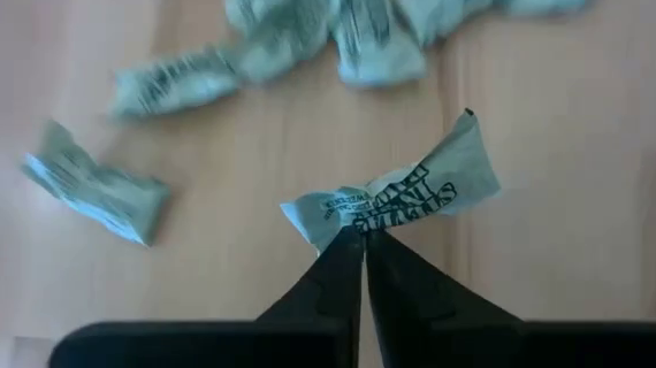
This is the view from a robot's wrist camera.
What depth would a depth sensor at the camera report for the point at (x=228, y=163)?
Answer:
0.140 m.
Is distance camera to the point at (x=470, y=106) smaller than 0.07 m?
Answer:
No.
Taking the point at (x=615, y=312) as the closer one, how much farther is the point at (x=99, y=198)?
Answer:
0.027 m.
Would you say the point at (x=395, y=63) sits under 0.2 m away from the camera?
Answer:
Yes.
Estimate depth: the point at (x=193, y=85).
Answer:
0.139 m.
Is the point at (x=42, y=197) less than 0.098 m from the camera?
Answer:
No.
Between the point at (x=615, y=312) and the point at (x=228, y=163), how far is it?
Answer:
0.134 m.
